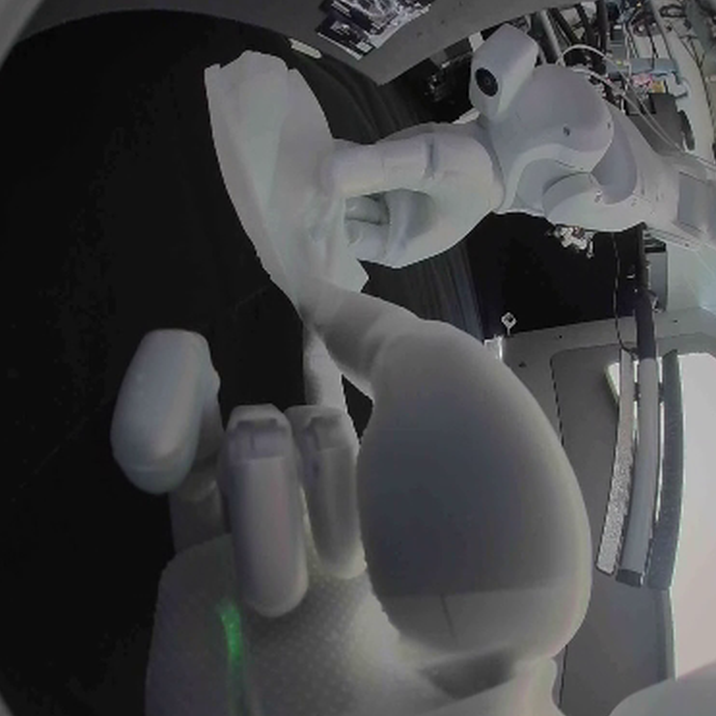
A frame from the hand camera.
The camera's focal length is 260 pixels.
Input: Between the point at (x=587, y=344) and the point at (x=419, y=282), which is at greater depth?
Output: point at (x=587, y=344)
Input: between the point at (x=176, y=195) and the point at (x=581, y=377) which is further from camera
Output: point at (x=581, y=377)
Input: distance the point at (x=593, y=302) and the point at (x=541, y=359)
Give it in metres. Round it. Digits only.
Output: 1.0
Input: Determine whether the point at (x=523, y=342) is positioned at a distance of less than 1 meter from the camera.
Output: no
